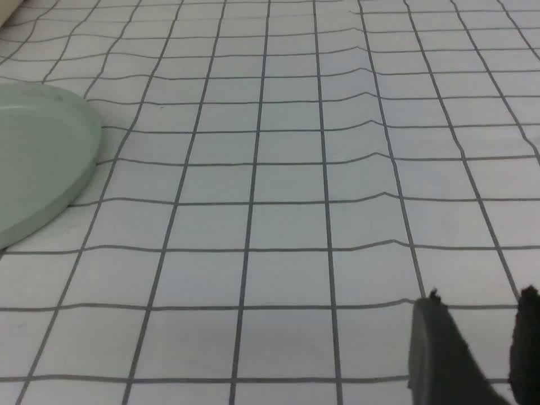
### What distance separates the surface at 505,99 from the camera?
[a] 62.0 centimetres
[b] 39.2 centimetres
b

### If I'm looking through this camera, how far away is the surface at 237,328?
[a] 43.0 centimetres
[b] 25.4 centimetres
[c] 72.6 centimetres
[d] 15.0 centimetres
b

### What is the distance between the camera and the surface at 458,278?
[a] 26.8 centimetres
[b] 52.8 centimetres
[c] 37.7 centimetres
a

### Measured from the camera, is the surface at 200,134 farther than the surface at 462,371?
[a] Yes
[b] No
a

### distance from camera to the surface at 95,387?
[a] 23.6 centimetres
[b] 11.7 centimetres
a

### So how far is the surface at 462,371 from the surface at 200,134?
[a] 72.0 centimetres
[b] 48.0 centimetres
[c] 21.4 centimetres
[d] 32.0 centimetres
d

